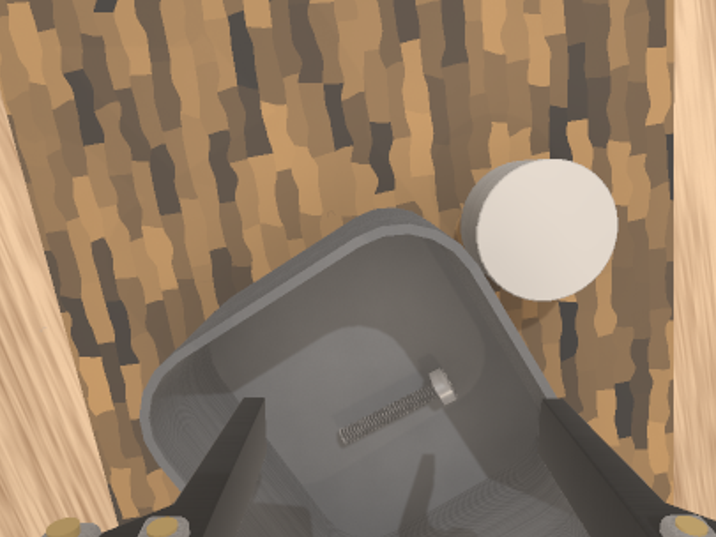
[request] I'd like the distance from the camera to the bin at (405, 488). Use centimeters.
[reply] 24.9 cm
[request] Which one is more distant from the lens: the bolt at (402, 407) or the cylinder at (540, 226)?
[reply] The bolt
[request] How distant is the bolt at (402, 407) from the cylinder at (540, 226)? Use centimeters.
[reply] 9.6 cm
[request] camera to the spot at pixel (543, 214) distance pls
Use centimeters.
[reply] 19.5 cm
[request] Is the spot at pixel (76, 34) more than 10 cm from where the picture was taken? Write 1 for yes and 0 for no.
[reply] 1
